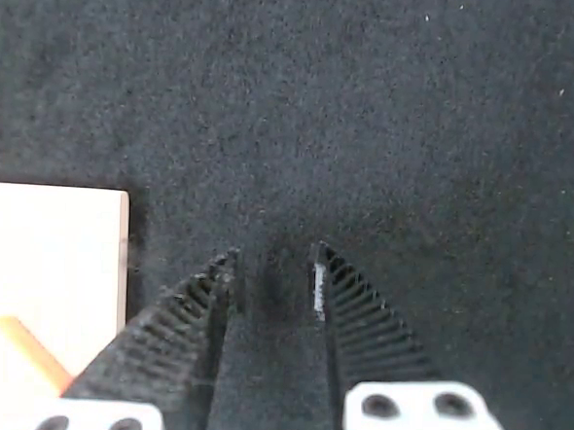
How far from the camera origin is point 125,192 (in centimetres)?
13.4

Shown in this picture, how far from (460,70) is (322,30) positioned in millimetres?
45

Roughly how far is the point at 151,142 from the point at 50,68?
0.120 ft

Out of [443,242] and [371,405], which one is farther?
[443,242]

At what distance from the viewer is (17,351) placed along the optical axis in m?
0.13

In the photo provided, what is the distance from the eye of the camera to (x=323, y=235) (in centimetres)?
13.9

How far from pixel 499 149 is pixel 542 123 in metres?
0.02

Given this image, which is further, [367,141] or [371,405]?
[367,141]

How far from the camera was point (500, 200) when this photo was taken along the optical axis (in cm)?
14.1

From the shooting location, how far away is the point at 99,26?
5.12 inches

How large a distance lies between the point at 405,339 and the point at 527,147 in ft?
0.27

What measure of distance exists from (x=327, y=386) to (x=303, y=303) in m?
0.03

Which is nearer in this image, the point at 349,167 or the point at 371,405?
the point at 371,405

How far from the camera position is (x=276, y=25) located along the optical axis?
0.13 meters

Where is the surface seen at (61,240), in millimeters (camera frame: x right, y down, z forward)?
(-67, 8, 131)

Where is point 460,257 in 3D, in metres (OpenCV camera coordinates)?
(0.055, 0.013, 0.142)

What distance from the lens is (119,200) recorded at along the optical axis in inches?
5.13

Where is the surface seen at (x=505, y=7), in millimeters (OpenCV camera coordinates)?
(67, -64, 137)

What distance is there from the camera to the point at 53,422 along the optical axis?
0.07 meters

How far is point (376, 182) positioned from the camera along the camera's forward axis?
0.14 meters

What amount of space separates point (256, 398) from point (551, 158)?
0.12 m
